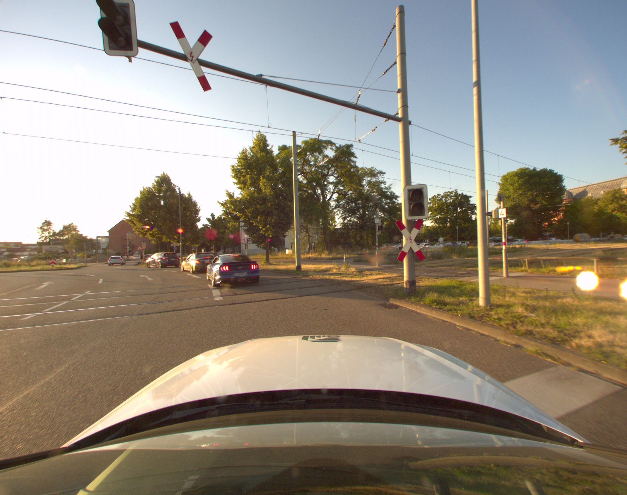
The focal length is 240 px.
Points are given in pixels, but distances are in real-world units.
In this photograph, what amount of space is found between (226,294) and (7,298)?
26.0 ft

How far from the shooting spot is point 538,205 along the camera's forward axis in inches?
2588

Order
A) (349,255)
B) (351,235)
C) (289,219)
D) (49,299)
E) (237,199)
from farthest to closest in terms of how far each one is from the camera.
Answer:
(351,235) > (349,255) > (237,199) > (289,219) > (49,299)

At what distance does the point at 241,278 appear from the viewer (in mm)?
9293

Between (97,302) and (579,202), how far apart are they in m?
104

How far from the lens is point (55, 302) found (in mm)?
7603

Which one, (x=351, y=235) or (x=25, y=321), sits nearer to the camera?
(x=25, y=321)

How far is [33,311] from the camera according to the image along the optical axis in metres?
6.53

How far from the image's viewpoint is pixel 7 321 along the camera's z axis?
17.8 feet

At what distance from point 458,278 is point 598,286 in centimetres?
378

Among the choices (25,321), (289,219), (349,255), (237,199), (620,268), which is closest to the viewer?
(25,321)

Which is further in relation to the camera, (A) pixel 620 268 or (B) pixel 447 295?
(A) pixel 620 268

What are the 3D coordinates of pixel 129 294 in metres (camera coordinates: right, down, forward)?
(-6.78, 1.69, 8.80)

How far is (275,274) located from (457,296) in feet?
32.8

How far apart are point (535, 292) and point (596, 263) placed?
970 centimetres

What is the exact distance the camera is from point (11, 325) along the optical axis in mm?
5228

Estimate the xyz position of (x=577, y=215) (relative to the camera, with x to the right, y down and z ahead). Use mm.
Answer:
(75762, -9161, 66060)

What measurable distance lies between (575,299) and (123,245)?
328ft

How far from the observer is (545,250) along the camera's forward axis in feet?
84.5

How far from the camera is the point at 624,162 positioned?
932 centimetres

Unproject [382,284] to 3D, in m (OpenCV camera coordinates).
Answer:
(2.71, 1.42, 9.12)

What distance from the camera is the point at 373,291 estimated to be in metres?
7.70
